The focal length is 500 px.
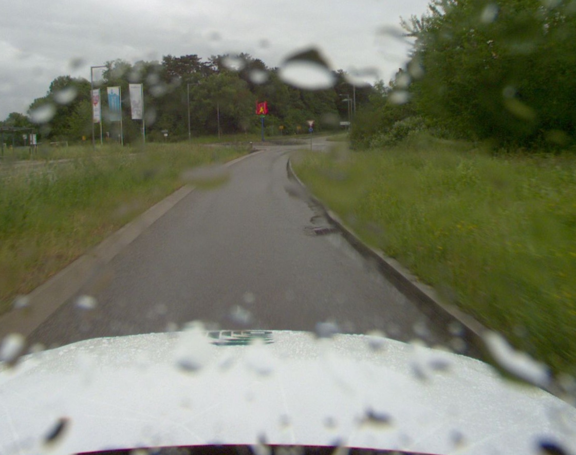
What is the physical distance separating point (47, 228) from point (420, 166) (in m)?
9.24

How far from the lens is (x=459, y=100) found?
64.3 ft

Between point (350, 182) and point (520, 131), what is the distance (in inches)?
352

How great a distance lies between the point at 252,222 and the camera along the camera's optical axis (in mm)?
9655

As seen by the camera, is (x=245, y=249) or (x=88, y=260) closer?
(x=88, y=260)

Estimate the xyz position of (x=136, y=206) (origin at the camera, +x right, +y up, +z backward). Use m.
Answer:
(-3.18, 0.42, -10.19)

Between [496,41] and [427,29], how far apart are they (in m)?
5.07

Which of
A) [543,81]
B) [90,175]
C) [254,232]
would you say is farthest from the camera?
[543,81]

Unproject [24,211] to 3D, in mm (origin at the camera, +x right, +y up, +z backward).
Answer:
(-3627, 191, -6517)

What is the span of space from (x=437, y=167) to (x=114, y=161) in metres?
7.82

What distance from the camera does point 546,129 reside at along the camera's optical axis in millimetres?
17676

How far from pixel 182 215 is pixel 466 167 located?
6118mm

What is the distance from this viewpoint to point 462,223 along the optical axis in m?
6.59

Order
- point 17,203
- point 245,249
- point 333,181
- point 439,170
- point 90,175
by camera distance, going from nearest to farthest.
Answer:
point 17,203 < point 245,249 < point 90,175 < point 439,170 < point 333,181

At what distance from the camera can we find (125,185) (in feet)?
37.0

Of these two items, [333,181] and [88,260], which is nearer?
[88,260]

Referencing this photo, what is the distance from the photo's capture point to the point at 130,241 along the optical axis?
762 centimetres

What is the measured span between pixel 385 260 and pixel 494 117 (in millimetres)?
13877

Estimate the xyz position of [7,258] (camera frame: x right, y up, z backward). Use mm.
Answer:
(-2992, -336, -5099)

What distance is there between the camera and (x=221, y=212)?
1098cm

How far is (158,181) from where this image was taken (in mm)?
13764

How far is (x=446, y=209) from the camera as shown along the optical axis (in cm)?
662

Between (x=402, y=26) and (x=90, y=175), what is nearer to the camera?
(x=90, y=175)
